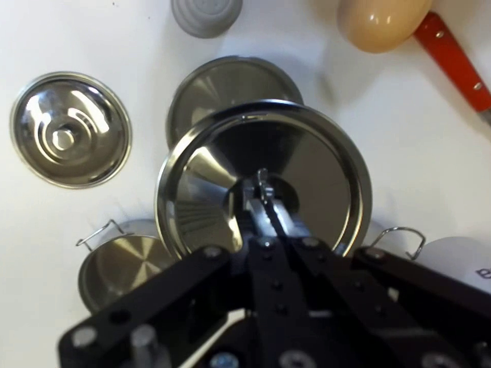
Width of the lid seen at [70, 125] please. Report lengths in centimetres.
8.9 cm.
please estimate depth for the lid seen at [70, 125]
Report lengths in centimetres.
28.1 cm.
